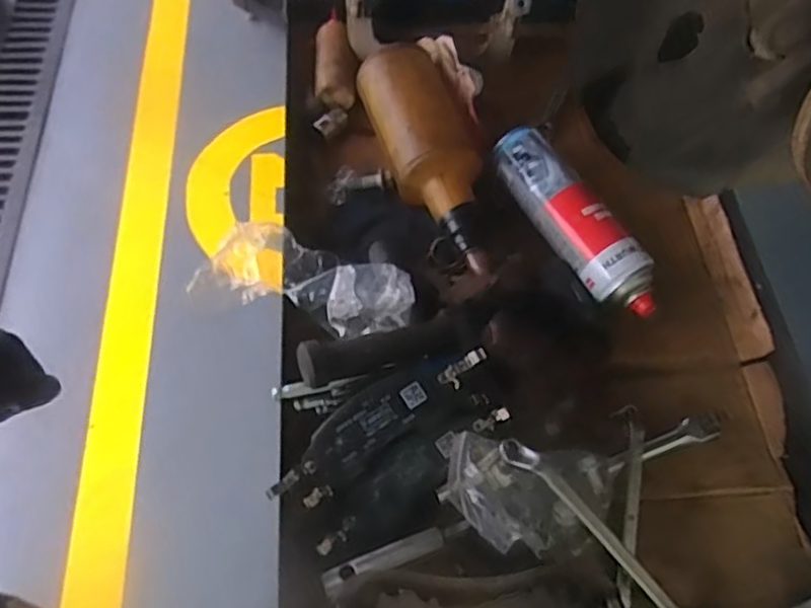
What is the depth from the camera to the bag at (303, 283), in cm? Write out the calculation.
Edges: (214, 254), (416, 316)
Physical size across the line of sight ≈ 18.7 cm
Size in pixels = √((416 - 214)² + (316 - 254)²) = 211 px
Focal length ≈ 690 px
Depth = focal length × physical size / size in pixels = 690 × 18.7 / 211 = 61.2 cm
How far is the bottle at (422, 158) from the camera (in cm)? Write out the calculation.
Edges: (394, 44), (486, 272)
Physical size across the line of sight ≈ 24.7 cm
Size in pixels = √((486 - 394)² + (272 - 44)²) = 246 px
Depth = focal length × physical size / size in pixels = 690 × 24.7 / 246 = 69.3 cm
